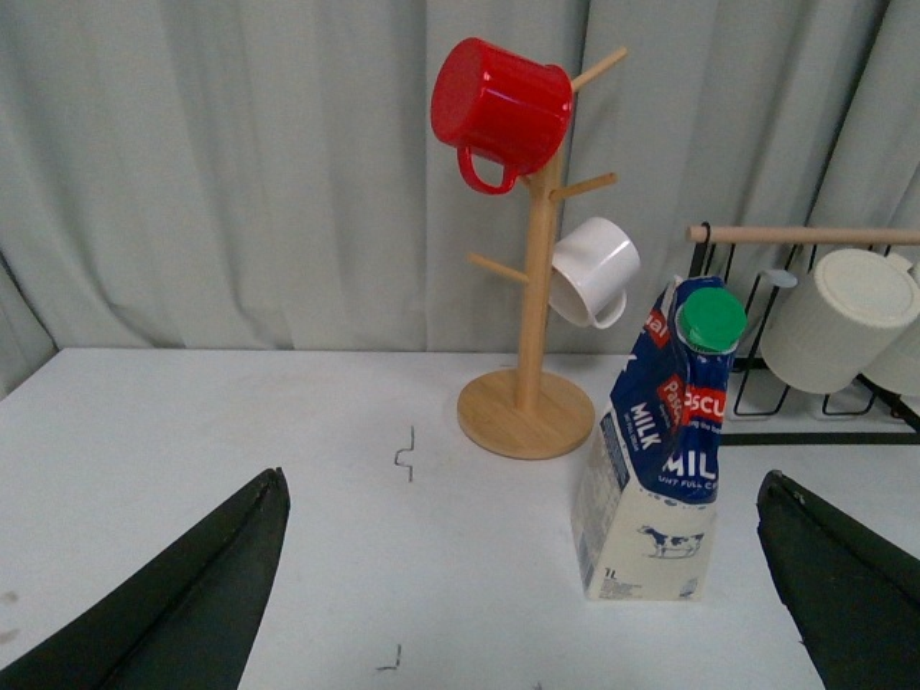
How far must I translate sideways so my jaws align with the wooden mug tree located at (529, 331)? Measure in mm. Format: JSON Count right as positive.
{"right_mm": 50}

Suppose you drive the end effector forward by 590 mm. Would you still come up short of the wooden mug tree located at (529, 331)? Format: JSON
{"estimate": false}

